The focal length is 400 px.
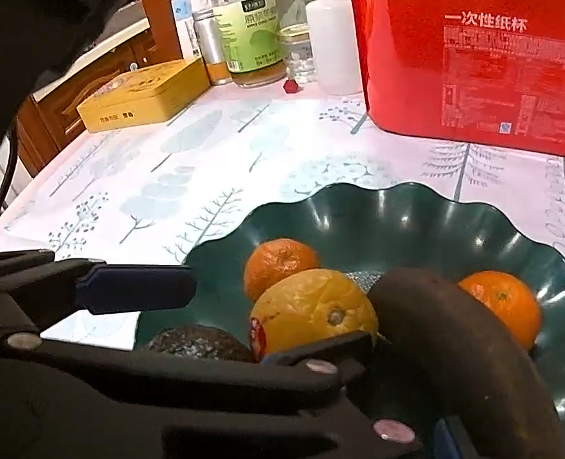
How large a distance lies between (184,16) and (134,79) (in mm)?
116

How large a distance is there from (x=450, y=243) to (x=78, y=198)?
0.370 metres

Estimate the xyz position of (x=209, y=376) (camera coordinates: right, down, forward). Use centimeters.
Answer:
(-1.4, 2.5, 6.6)

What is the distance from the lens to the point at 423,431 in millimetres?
131

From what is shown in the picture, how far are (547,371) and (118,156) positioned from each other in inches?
18.00

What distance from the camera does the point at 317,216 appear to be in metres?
0.236

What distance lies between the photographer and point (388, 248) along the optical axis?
0.218 metres

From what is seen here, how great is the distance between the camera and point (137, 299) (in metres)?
0.150

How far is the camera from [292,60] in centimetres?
44.2

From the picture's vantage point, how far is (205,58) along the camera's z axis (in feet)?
1.638

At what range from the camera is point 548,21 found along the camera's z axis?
19.1 cm

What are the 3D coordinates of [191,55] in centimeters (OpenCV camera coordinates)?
(-14.5, -26.6, 54.5)

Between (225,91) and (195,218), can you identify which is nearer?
(195,218)

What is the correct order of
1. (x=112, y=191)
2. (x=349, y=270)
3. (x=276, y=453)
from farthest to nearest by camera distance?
(x=112, y=191), (x=349, y=270), (x=276, y=453)

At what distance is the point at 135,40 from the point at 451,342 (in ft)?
5.425

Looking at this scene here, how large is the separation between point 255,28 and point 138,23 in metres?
1.282

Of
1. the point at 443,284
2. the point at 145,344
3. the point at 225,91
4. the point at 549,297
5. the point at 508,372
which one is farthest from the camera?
the point at 225,91

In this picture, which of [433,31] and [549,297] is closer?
[549,297]

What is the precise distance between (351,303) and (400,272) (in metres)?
0.025

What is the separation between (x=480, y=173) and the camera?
0.878 feet

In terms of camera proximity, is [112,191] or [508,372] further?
[112,191]

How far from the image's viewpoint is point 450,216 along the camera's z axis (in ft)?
0.688

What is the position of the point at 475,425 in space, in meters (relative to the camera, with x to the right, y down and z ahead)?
(0.057, 0.057, 0.096)
